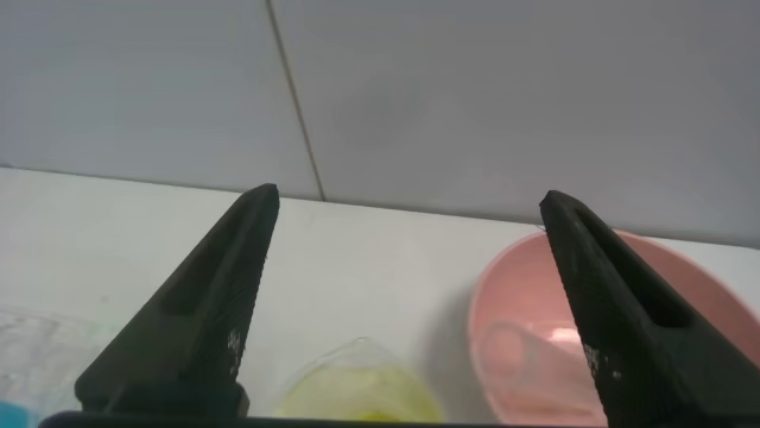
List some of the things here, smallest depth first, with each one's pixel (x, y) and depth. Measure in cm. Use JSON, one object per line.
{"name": "pink bowl", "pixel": [523, 287], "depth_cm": 25.3}
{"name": "yellow plastic cup", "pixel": [358, 381], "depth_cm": 26.7}
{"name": "clear plastic bag", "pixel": [42, 357], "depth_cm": 29.5}

